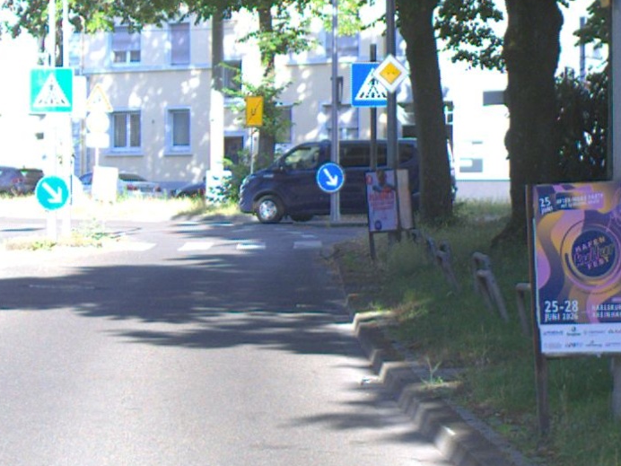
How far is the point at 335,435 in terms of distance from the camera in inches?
659

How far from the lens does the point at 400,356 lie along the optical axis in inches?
917

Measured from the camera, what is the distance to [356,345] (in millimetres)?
24969

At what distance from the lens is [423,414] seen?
1819 centimetres

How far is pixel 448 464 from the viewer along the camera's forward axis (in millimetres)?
15335

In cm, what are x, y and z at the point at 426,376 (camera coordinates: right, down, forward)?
(75, 93, 1998)

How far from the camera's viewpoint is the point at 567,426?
1579cm

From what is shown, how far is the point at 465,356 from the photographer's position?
21.3 m

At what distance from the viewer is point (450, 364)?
20722 millimetres

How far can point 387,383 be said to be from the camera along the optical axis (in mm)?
20633
